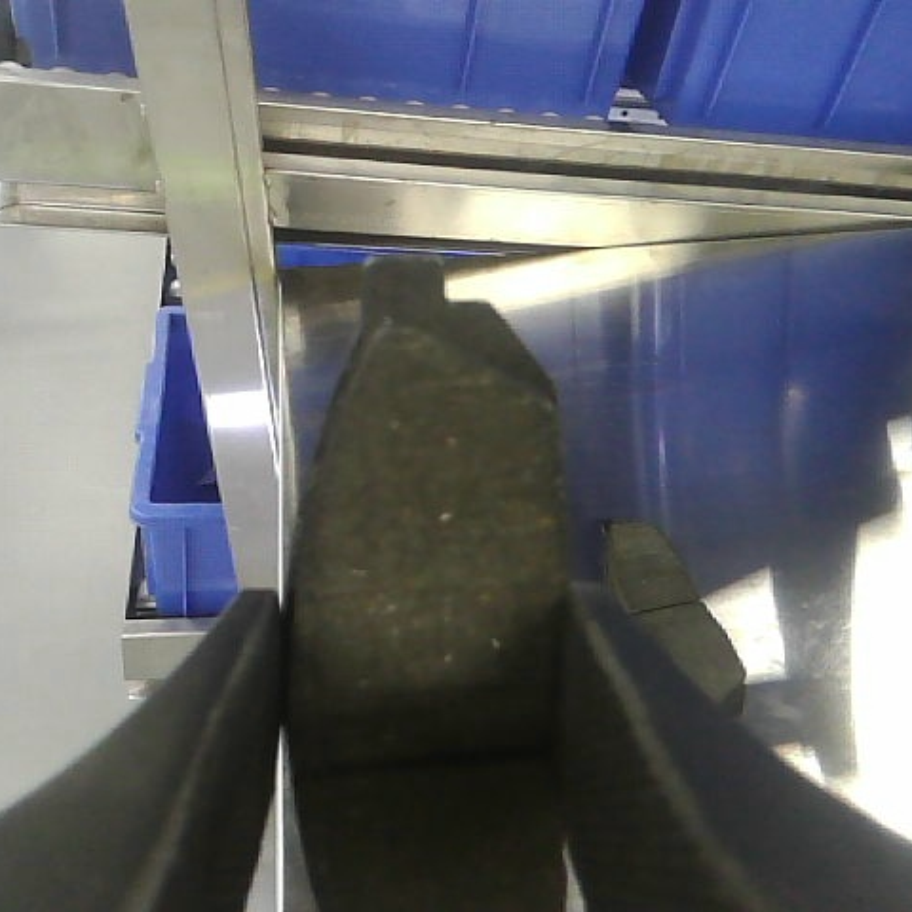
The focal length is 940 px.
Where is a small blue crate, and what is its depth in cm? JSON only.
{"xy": [179, 477], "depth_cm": 97.6}
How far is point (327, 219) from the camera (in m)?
0.619
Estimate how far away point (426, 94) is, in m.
0.716
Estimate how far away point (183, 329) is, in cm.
107.3
